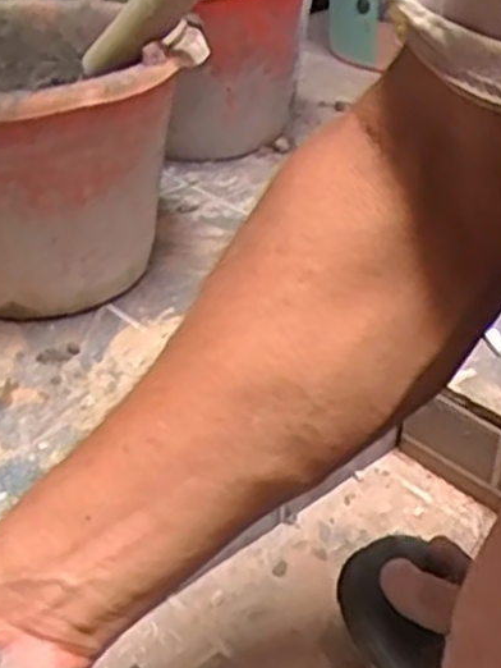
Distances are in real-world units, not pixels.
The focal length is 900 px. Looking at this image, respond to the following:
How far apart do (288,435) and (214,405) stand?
32 millimetres

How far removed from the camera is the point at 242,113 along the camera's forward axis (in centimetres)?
97.2

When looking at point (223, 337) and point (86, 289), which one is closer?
point (223, 337)

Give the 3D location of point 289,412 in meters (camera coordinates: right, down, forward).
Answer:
(0.015, 0.031, 0.360)

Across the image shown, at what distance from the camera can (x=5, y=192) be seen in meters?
0.63

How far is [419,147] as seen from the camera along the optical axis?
1.133ft

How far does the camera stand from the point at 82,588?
373 millimetres

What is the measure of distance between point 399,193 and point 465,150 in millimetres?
29

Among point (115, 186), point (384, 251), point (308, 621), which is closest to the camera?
point (384, 251)

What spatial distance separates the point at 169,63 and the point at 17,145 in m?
0.12

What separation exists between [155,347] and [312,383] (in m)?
0.34

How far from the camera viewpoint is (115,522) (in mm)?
373

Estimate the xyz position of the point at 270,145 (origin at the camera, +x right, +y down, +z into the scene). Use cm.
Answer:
(2.2, -20.9, 100.9)

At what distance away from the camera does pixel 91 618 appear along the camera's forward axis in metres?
0.38

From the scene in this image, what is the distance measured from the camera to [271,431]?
362 millimetres

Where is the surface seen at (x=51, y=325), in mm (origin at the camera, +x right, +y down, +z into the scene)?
(-158, -7, 712)

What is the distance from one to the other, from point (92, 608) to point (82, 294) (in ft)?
1.24

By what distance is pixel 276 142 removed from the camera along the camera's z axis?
1012 millimetres

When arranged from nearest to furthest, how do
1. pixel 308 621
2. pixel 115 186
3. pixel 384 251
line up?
pixel 384 251 → pixel 308 621 → pixel 115 186

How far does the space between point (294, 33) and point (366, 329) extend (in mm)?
667

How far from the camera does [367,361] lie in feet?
1.18

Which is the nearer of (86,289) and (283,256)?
(283,256)
